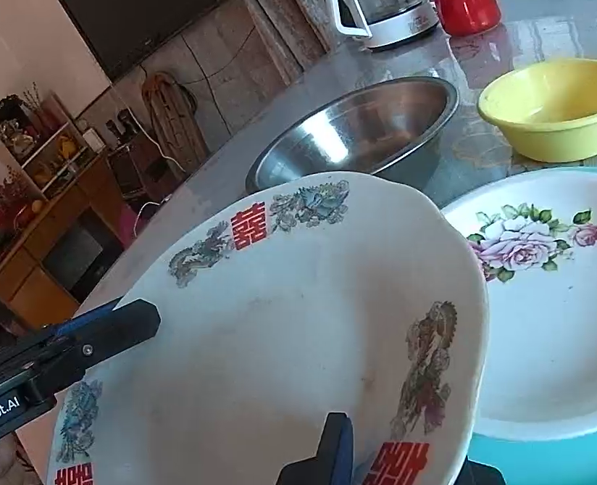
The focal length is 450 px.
Of the two, the wooden cabinet at [52, 237] and the spot at [335, 428], which one is farther back?
the wooden cabinet at [52, 237]
What's the distance from my viewpoint to the spot at [459, 33]? Round it.
57 cm
depth of the spot at [577, 400]
Round it.
14 cm
So is the spot at [104, 162] further from the camera than 200 cm, would you say?
yes
